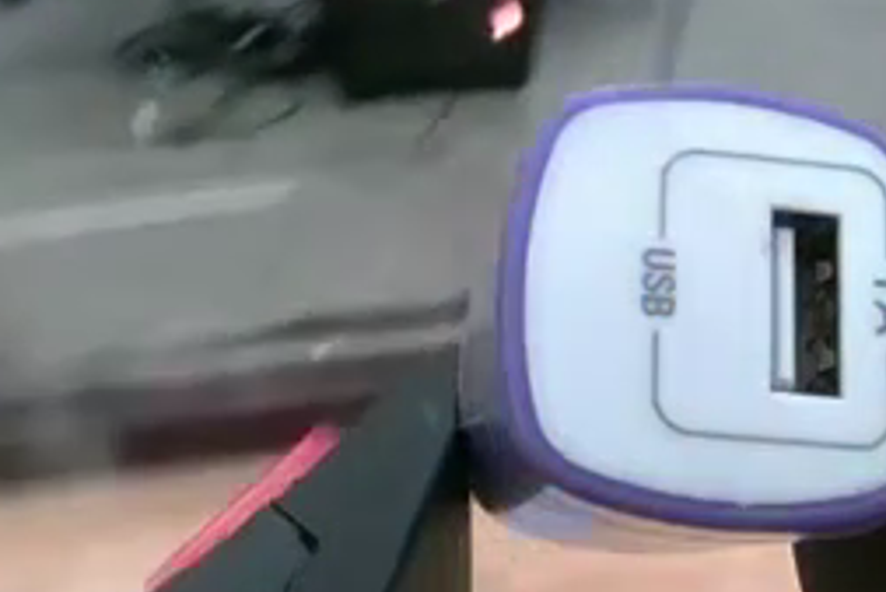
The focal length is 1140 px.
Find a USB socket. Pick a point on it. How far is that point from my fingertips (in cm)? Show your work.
Where the fingertips would meet: at (622, 400), depth: about 11.0 cm
USB socket: at (807, 306), depth: about 7.8 cm
Forward = object depth - fingertip depth = 7.8 - 11.0 = -3.2 cm
Right of the fingertips: about 1.0 cm
Down from the fingertips: about -1.2 cm
Total distance = sqrt(forward^2 + right^2 + down^2) = sqrt((-3.2)^2 + 1.0^2 + (-1.2)^2) = 3.6 cm
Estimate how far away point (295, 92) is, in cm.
242.5
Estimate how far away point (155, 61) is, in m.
2.506
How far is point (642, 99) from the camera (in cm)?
8.2
